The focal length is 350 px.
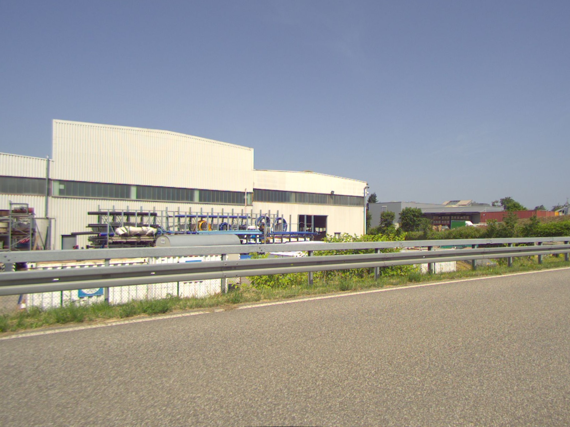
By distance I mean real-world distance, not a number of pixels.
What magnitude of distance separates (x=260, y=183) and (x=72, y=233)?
20.5 metres

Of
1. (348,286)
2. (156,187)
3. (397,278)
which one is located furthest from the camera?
(156,187)

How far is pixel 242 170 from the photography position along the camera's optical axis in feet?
138

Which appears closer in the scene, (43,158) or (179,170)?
(43,158)

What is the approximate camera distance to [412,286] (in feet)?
24.1

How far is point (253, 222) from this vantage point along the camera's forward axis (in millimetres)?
36907

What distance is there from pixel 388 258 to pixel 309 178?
130ft

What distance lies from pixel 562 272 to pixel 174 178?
34.1m

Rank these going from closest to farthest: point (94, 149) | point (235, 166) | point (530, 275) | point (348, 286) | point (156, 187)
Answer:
point (348, 286) < point (530, 275) < point (94, 149) < point (156, 187) < point (235, 166)

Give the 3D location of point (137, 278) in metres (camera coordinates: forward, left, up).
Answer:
(5.57, 2.34, -0.99)

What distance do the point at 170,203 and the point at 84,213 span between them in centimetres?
797

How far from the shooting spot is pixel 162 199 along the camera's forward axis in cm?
3662

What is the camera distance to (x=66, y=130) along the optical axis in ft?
105

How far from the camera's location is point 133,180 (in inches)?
1380

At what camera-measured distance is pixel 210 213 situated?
37915 mm

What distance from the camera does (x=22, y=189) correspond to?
3005cm

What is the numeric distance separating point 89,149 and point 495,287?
34903 mm

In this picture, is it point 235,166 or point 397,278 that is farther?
point 235,166

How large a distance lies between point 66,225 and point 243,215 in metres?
17.9

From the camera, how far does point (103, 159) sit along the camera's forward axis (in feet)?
110

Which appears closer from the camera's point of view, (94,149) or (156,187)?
(94,149)

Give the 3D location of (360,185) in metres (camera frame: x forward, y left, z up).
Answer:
(53.10, -11.42, 4.01)

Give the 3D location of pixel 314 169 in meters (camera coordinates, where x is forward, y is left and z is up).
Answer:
(48.09, -4.08, 5.76)
